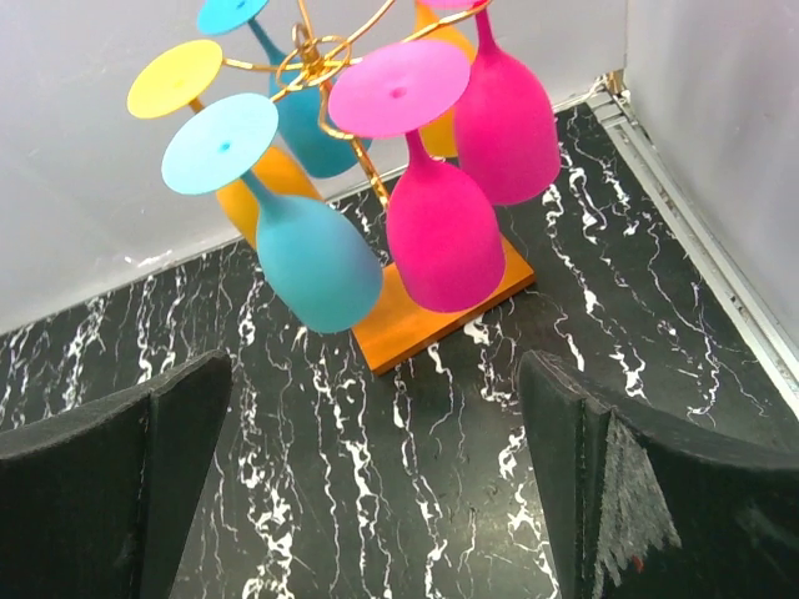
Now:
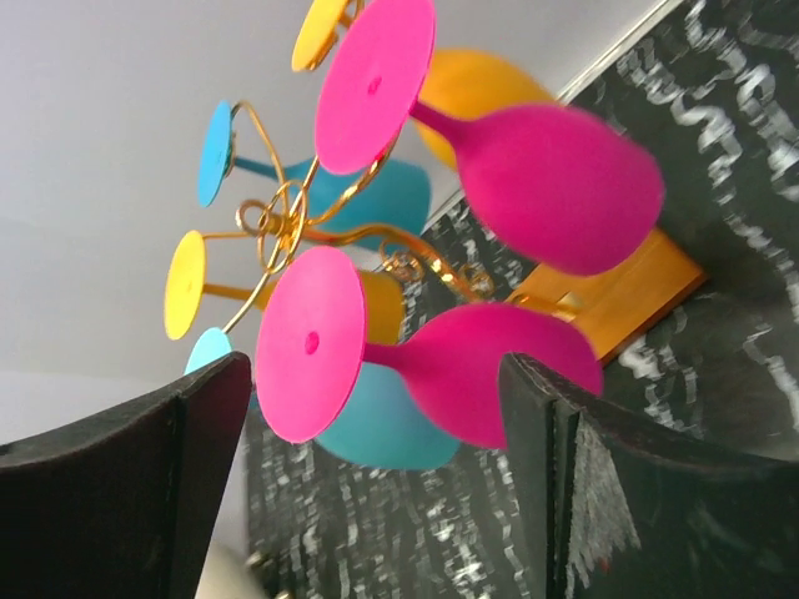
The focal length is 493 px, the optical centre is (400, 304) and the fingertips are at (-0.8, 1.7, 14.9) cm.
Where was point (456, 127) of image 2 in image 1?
[489, 41]
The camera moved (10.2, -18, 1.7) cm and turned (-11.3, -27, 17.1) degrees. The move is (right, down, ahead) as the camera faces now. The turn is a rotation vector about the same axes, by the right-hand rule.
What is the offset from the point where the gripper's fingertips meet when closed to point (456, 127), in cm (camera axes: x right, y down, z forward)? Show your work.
In image 1: (489, 41)
Lens distortion: small
With the camera's turn undone = (489, 41) rotated by (11.3, 27, -17.1) degrees = (668, -238)
Disparity in y = -238 - 127 = -365 px
Pixels from centre = -238 - 304 = -542 px
Depth = (focal length * move down - pixels from centre * move ahead) / disparity = (493 * (-18) - (-542) * 1.7) / (-365) = (-8874 - (-921.4)) / (-365) = -7952.6 / (-365) = 21.8 cm
Right of the camera = (x - centre x) * depth / focal length = (456 - 400) * 21.8 / 493 = 2.5 cm
Down from the camera = (y - centre y) * depth / focal length = (127 - 304) * 21.8 / 493 = -7.8 cm
Offset = (right, down, depth) - fingertips = (2.5, -7.8, 21.8) - (-0.8, 1.7, 14.9) = (3.3, -9.5, 6.9) cm
Would the fingertips close on that exact spot? no
